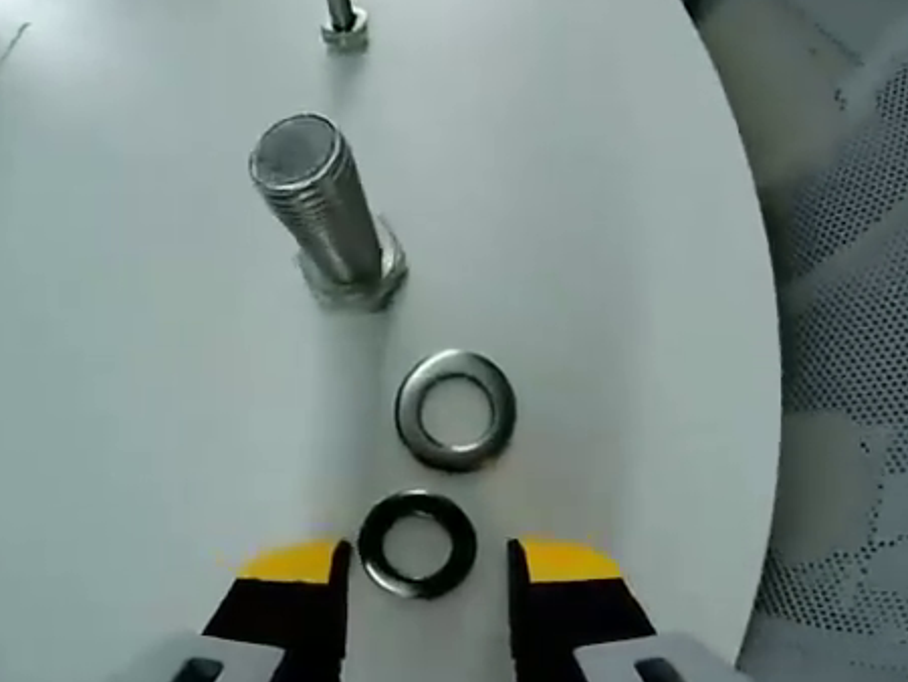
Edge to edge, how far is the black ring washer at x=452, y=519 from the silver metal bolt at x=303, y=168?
57 millimetres.
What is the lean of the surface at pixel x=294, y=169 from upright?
86 degrees.
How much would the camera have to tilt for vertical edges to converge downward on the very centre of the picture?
9 degrees.
